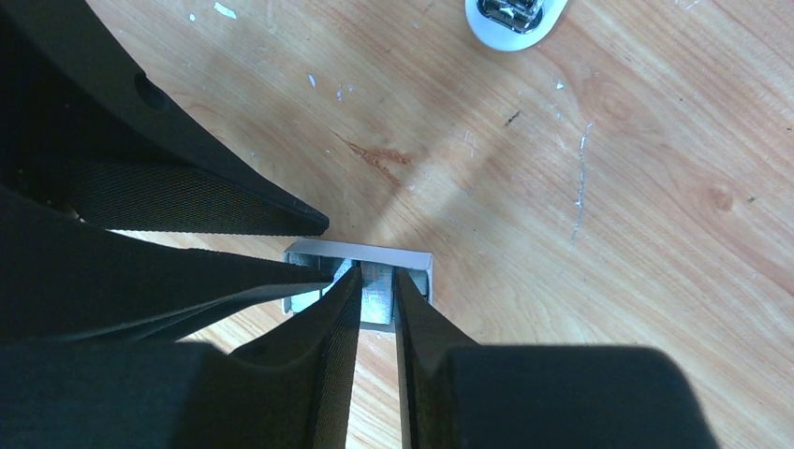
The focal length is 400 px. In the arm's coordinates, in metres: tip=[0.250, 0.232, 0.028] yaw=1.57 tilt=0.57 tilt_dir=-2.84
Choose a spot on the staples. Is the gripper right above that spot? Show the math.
Staples: at (379, 296)
Where the gripper would land: (378, 273)
Error right in the picture ≈ 0.001 m
Error up in the picture ≈ -0.010 m
Picture right, in the arm's axes = (cos(yaw), sin(yaw)) = (cos(1.57), sin(1.57)) = (0.001, 1.000)
Picture up, in the arm's axes = (-sin(yaw), cos(yaw)) = (-1.000, 0.001)
Move = error right · picture right + error up · picture up = 0.001 · (0.001, 1.000) + (-0.010) · (-1.000, 0.001) = (0.010, 0.001) m
New position = tip + move = (0.250, 0.232) + (0.010, 0.001) = (0.260, 0.233) m
Length of the move = √(0.010² + 0.001²) = 0.010 m
Lined up (within 0.02 m)? 0.010 < 0.02, so yes
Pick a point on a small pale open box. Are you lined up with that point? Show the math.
Small pale open box: at (360, 251)
Where the gripper would land: (378, 273)
Error right in the picture ≈ -0.007 m
Error up in the picture ≈ 0.006 m
Picture right, in the arm's axes = (cos(yaw), sin(yaw)) = (cos(1.57), sin(1.57)) = (0.001, 1.000)
Picture up, in the arm's axes = (-sin(yaw), cos(yaw)) = (-1.000, 0.001)
Move = error right · picture right + error up · picture up = -0.007 · (0.001, 1.000) + 0.006 · (-1.000, 0.001) = (-0.006, -0.007) m
New position = tip + move = (0.250, 0.232) + (-0.006, -0.007) = (0.244, 0.225) m
Length of the move = √((-0.006)² + (-0.007)²) = 0.009 m
Lined up (within 0.02 m)? 0.009 < 0.02, so yes
